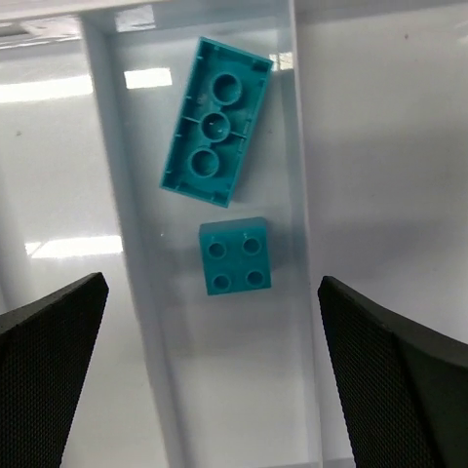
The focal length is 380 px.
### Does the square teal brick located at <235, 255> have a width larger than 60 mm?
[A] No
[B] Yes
A

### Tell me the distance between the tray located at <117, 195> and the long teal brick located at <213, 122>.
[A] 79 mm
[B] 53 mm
B

